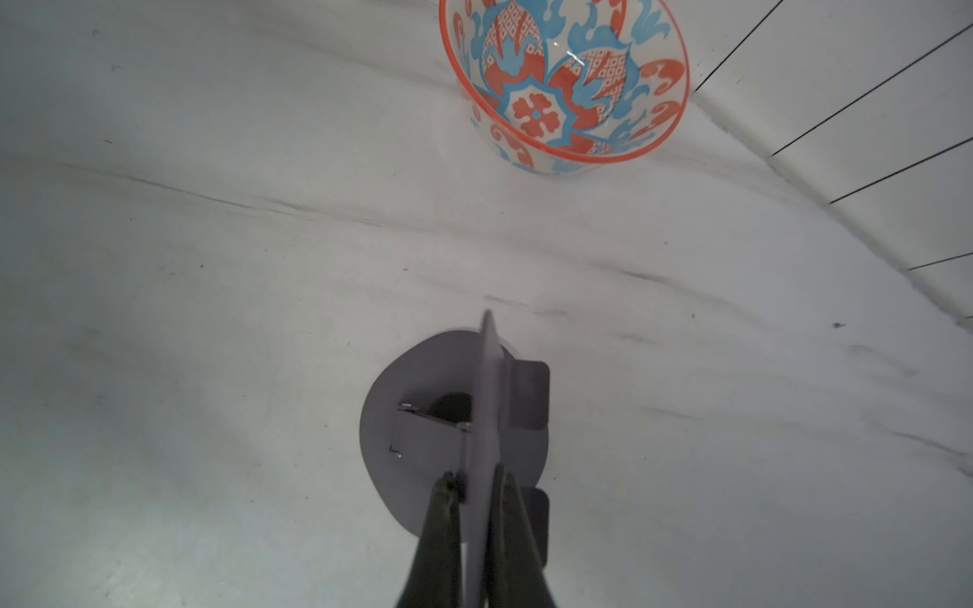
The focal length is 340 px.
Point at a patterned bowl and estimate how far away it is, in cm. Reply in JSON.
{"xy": [572, 74], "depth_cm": 20.0}
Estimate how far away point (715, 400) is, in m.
0.19
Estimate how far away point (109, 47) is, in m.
0.17
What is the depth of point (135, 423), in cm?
13.7
